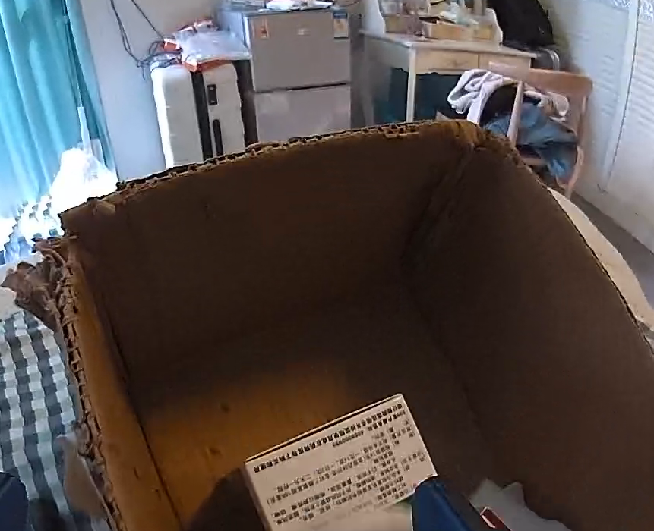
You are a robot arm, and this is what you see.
- the surface at x=86, y=252 camera distance: 0.15m
- distance from camera to the surface at x=59, y=499: 0.20m
- camera range gap the surface at x=363, y=22 over the surface at x=251, y=214: 1.68m
- estimated 3D distance, the surface at x=498, y=292 to the surface at x=251, y=214: 0.15m
- viewer distance to the surface at x=455, y=34: 1.84m
- camera-nearest of the surface at x=498, y=0 and the surface at x=498, y=292: The surface at x=498, y=292
- distance from the surface at x=363, y=22 to the surface at x=86, y=252: 2.04m
